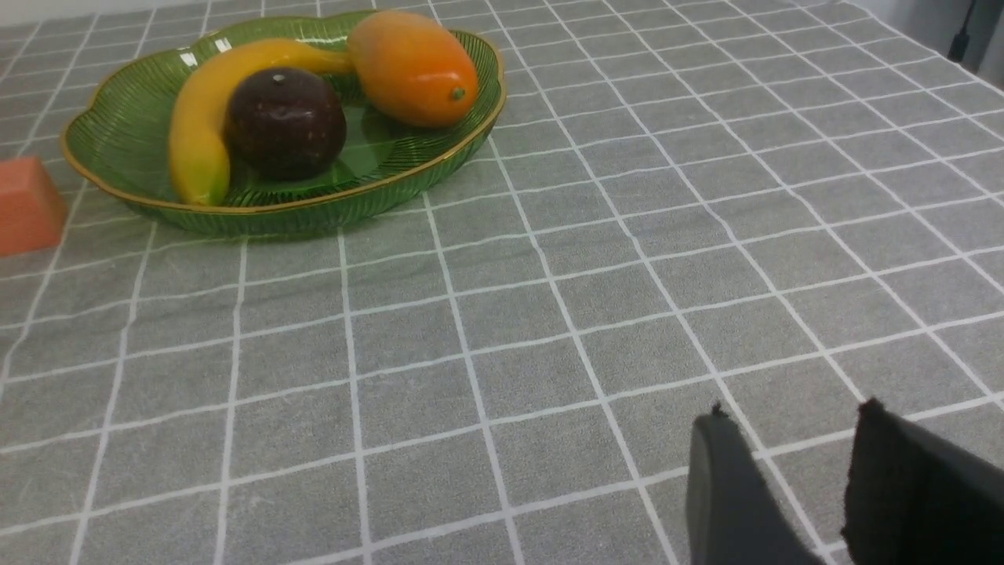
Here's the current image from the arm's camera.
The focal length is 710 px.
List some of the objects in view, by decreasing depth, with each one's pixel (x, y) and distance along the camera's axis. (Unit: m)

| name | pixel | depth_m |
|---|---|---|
| green bowl | [118, 143] | 0.415 |
| orange papaya | [410, 67] | 0.408 |
| dark purple fruit | [286, 123] | 0.388 |
| yellow banana | [199, 159] | 0.381 |
| orange block | [33, 213] | 0.363 |

